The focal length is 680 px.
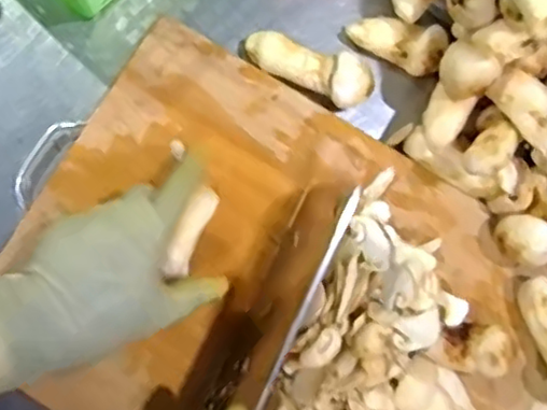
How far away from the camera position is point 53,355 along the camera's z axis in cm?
36.8

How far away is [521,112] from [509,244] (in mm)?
91

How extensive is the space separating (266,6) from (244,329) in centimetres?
24.9

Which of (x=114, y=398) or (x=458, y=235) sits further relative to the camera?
(x=458, y=235)

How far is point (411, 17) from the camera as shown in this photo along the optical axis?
50.2 cm

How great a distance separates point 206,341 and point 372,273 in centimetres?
12.3

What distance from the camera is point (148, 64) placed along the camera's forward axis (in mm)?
489

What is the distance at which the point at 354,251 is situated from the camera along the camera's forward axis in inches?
18.74

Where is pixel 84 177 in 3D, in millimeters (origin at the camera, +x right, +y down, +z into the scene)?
(-136, -20, 474)

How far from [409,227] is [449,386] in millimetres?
109

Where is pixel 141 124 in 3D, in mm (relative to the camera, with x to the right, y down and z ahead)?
(-97, -59, 484)

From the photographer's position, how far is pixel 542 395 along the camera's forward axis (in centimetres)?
50.1

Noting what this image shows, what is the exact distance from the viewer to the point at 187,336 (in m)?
0.47

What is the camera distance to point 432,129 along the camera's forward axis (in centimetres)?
48.5

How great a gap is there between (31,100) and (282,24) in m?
0.21

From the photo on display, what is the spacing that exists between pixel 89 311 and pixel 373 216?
0.21m

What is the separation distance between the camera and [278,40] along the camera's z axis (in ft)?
1.64

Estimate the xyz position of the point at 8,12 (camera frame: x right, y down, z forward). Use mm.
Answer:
(-208, -151, 498)

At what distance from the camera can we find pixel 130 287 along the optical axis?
0.40 metres

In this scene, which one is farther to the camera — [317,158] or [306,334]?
[317,158]
